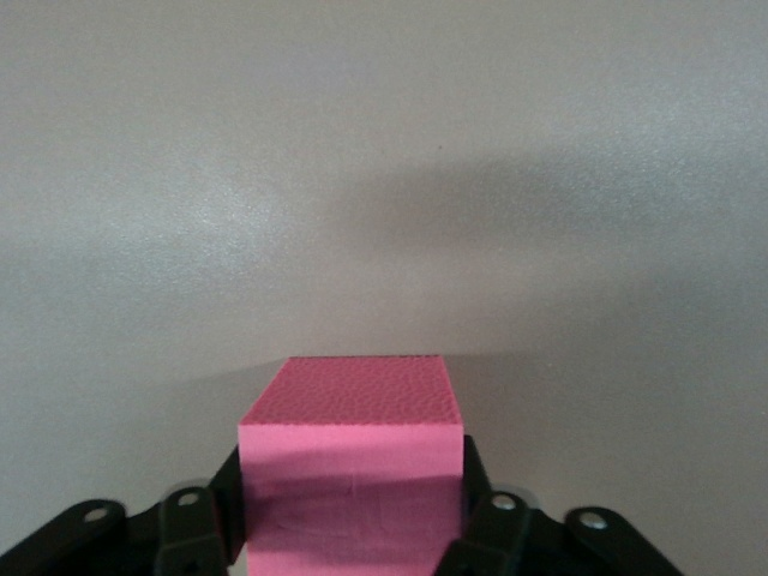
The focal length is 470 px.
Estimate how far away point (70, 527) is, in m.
0.099
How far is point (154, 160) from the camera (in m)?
0.168
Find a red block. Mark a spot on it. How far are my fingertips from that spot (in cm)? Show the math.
Where the fingertips would meet: at (358, 469), depth ≈ 16.4 cm
Red block: at (353, 441), depth ≈ 12.5 cm
Ahead = object depth − fingertip depth = 12.5 − 16.4 = -3.9 cm
Right of the fingertips ≈ 0.1 cm
Down from the fingertips ≈ -2.2 cm
Straight-line distance = √(ahead² + right² + down²) = √((-3.9)² + 0.1² + (-2.2)²) = 4.5 cm
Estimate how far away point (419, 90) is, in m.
0.164
